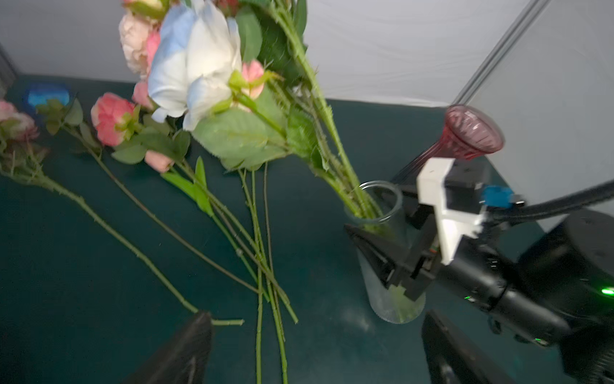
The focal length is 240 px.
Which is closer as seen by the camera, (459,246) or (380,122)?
(459,246)

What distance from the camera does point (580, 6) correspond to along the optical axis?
1.749 feet

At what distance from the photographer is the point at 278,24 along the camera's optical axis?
0.631ft

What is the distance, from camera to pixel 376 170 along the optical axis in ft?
1.85

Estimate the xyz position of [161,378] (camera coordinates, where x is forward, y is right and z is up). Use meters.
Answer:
(0.068, -0.039, -0.047)

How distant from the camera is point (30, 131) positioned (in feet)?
1.42

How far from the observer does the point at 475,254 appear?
21.4 cm

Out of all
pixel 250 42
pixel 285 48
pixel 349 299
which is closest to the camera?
pixel 250 42

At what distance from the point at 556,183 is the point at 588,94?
0.20 m

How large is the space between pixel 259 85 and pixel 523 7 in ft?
2.70

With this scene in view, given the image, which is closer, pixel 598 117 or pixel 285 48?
pixel 285 48

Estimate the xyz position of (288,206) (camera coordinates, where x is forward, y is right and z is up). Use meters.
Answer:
(0.464, -0.034, -0.025)

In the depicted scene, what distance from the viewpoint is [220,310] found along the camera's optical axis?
13.68 inches

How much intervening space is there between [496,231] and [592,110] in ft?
2.07

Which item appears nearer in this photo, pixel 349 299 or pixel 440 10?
pixel 349 299

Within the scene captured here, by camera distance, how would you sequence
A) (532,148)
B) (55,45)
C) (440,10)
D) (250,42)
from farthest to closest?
(532,148), (440,10), (55,45), (250,42)

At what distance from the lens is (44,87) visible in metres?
0.50

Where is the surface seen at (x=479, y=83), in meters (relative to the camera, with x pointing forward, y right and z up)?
(0.751, 0.552, 0.324)

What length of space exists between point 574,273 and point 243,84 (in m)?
0.27

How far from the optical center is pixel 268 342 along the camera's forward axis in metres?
0.34

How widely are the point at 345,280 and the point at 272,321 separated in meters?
0.13

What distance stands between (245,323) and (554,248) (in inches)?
13.67

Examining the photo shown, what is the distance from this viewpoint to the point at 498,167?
2.372 ft
